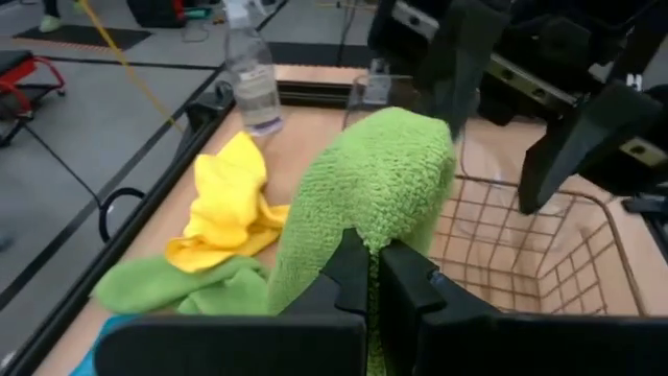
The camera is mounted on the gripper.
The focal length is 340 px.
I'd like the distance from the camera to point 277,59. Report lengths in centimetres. 281.1 centimetres
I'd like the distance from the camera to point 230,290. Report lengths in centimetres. 40.9 centimetres
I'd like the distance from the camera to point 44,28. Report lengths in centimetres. 353.0 centimetres
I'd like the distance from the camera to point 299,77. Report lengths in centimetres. 80.9 centimetres
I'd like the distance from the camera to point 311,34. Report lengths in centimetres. 318.5 centimetres
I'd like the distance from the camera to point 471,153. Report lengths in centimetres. 60.4 centimetres
